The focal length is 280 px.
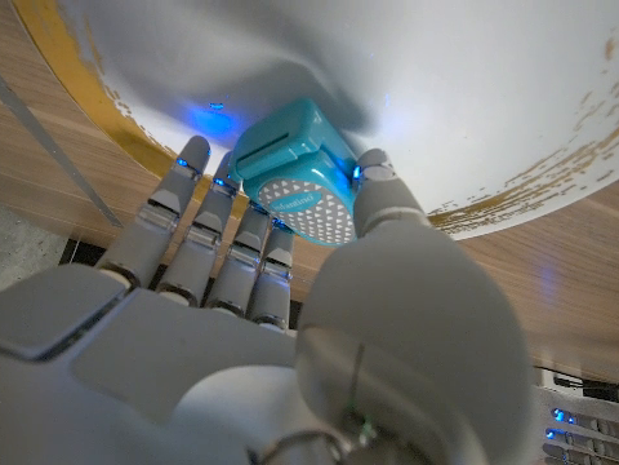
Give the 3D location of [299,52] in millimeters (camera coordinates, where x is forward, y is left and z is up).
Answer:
(119, 5, 68)

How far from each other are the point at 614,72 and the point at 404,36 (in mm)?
71

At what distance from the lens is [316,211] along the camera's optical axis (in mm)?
133

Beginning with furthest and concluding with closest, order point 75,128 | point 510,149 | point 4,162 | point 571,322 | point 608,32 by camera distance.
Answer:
point 571,322, point 4,162, point 75,128, point 510,149, point 608,32

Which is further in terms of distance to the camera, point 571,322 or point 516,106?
point 571,322

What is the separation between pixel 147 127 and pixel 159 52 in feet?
0.197

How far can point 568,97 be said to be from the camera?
0.403 ft

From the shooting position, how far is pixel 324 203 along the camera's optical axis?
0.419 feet

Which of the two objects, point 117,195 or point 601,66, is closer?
point 601,66

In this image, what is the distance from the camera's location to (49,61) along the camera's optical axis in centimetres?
12.9

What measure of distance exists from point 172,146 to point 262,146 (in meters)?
0.102

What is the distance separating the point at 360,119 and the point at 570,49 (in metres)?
0.073

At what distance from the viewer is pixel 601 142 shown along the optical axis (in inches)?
5.20

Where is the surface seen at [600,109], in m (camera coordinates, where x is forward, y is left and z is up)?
(0.124, -0.108, 0.043)

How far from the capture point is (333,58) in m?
0.120

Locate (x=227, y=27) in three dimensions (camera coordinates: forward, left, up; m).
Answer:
(0.114, 0.034, 0.076)

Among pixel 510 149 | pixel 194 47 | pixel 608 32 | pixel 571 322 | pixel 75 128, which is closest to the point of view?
pixel 608 32

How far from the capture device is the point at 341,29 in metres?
0.110

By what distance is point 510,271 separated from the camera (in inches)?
11.51

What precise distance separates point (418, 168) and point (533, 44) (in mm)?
71

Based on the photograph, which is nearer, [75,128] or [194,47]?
[194,47]

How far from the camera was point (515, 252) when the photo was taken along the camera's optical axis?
0.253m
